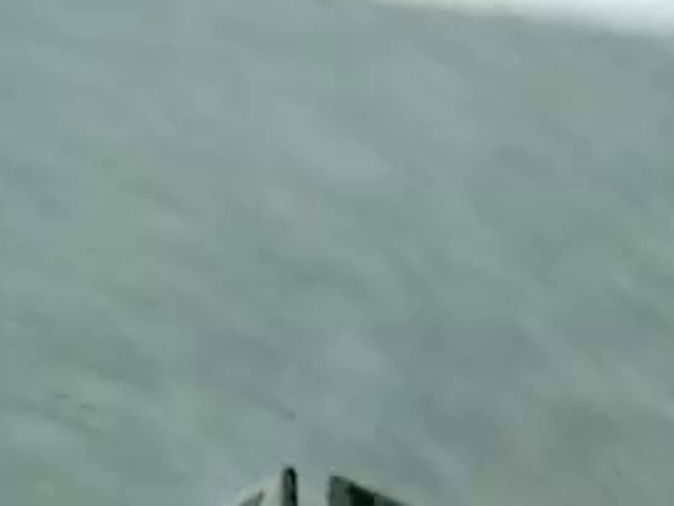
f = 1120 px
Q1. Which is more close to camera, the point at (623, 249) or the point at (328, 58)?
A1. the point at (623, 249)

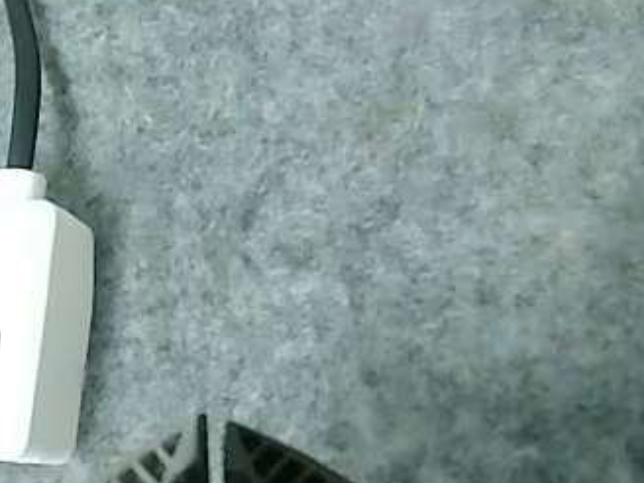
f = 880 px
Q2. Which is more close to camera, the point at (527, 281) or the point at (228, 0)?
A2. the point at (527, 281)

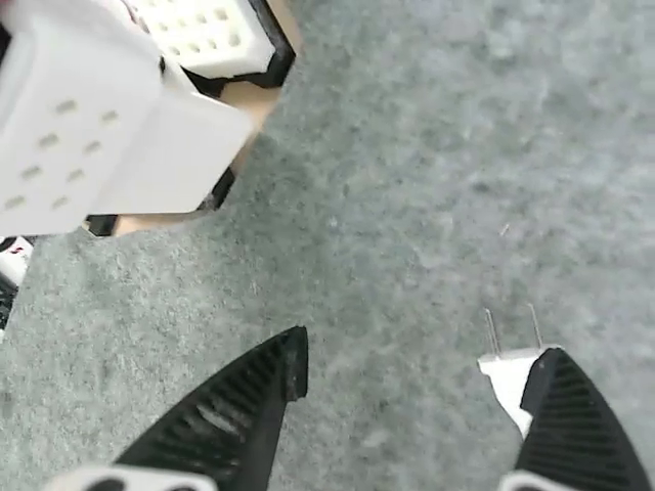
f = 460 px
Q3. Which is more close to camera, the point at (275, 402) or the point at (331, 390)?
A3. the point at (275, 402)

